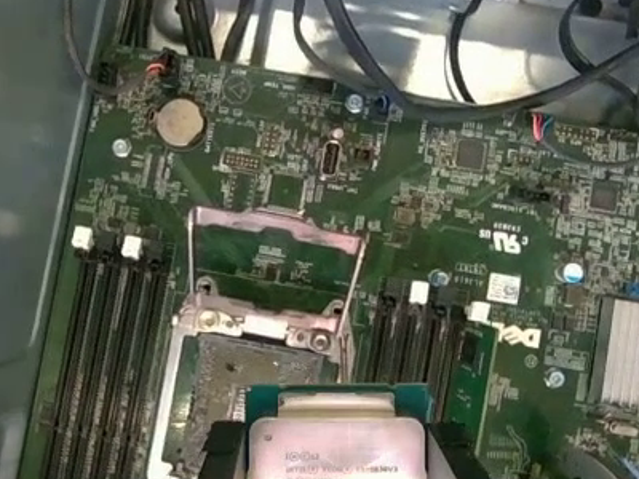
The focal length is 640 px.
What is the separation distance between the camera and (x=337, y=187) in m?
0.267

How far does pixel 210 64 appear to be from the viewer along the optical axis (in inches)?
10.50

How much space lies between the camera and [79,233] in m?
0.247

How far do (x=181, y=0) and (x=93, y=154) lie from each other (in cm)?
7.9

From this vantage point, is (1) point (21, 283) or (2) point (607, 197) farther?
(2) point (607, 197)

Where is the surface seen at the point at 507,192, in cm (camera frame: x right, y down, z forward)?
(7.9, -2.0, 26.8)

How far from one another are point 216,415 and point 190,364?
2.3 centimetres

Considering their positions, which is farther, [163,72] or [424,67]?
[424,67]

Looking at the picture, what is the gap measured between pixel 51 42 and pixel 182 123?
60 millimetres

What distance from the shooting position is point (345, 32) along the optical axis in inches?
8.32

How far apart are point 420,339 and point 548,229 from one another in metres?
0.071

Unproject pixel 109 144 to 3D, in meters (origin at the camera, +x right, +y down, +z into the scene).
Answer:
(-0.090, -0.041, 0.266)

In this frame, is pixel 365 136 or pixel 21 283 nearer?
pixel 21 283

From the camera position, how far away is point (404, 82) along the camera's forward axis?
11.02 inches

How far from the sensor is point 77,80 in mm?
253

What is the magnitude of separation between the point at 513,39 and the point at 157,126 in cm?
16.2

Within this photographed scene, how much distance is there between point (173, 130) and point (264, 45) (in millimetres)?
59

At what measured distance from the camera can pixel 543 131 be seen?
0.250 meters

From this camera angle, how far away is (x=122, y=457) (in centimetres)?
26.2

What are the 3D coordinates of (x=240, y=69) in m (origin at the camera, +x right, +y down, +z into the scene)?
(-0.034, -0.073, 0.267)

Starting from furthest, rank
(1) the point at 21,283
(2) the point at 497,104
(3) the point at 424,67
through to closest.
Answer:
(3) the point at 424,67 > (2) the point at 497,104 > (1) the point at 21,283

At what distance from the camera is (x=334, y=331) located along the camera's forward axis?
0.260 meters

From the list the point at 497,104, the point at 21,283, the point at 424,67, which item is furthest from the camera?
the point at 424,67
